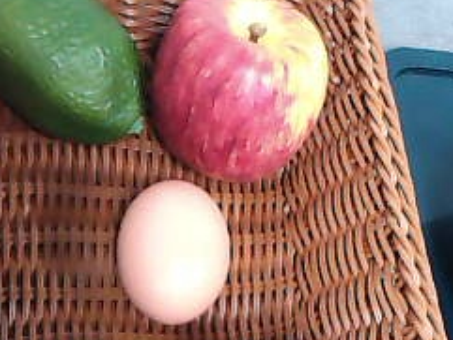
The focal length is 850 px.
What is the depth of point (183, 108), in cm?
33.6
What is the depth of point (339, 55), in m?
0.38
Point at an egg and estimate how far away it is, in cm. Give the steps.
Pixel: (171, 243)
Edges: (172, 181), (172, 324)
Span in the image = 324 - 181 = 143 px
True span ≈ 5.8 cm
Distance = focal length * true span / span in the image = 850 * 5.8 / 143 = 34.5 cm
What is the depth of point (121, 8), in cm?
38.2
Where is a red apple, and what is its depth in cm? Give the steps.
Pixel: (243, 61)
Edges: (157, 60), (318, 110)
Span in the image = sqrt((318 - 157)^2 + (110 - 60)^2) = 169 px
True span ≈ 6.7 cm
Distance = focal length * true span / span in the image = 850 * 6.7 / 169 = 33.7 cm
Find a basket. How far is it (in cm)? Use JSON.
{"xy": [0, 309], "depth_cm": 32.8}
